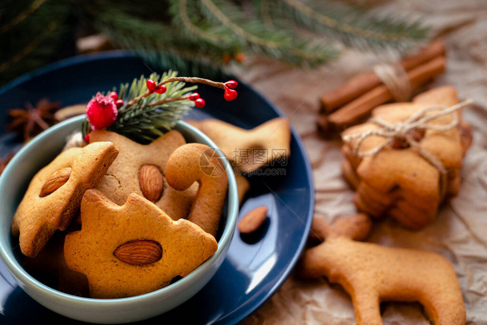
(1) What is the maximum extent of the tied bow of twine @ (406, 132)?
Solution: 6.8 cm.
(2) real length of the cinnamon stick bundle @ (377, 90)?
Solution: 8.7 cm.
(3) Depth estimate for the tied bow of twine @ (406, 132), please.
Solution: 34.9 cm.
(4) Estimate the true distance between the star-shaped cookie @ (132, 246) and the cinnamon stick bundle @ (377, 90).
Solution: 20.3 cm.
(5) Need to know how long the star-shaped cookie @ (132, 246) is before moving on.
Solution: 6.0 cm.
